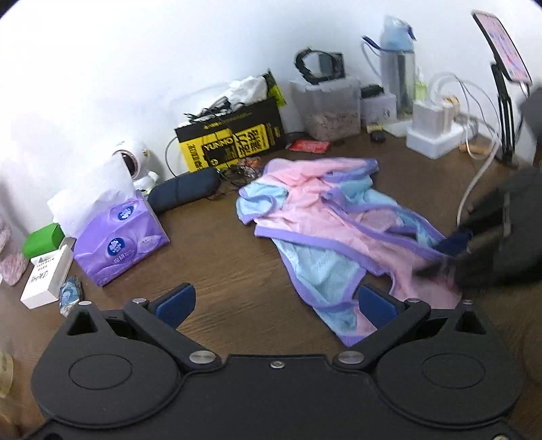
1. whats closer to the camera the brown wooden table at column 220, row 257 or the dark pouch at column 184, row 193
brown wooden table
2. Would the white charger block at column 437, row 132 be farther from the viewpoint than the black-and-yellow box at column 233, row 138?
no
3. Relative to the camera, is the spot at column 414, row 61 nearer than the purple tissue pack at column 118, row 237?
no
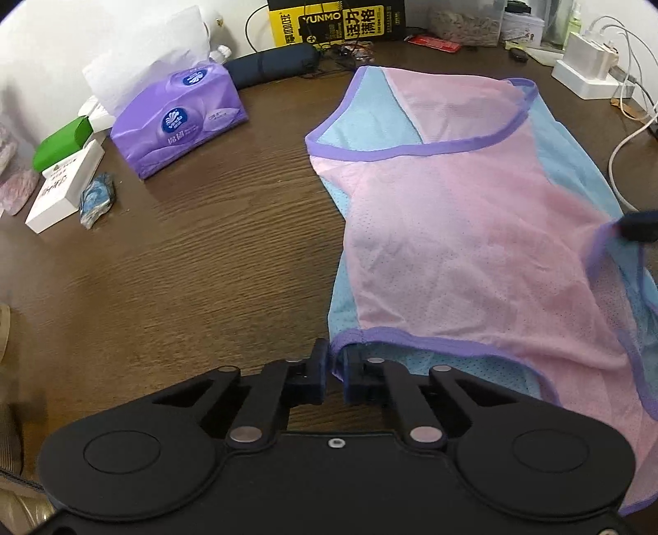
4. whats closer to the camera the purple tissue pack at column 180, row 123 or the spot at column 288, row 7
purple tissue pack at column 180, row 123
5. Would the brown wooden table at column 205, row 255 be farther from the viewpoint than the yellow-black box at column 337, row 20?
no
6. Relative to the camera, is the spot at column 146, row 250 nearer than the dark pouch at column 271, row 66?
yes
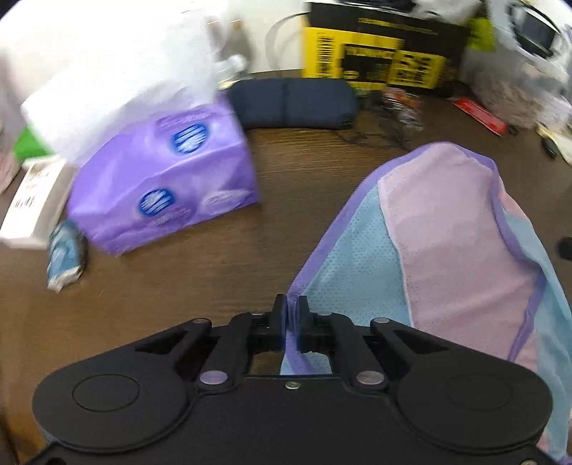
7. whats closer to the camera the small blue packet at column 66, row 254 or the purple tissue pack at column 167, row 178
purple tissue pack
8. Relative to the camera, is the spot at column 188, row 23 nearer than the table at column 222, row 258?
yes
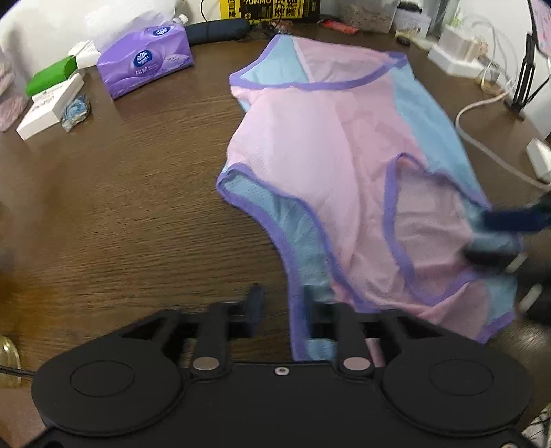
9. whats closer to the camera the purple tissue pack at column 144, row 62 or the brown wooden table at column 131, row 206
brown wooden table
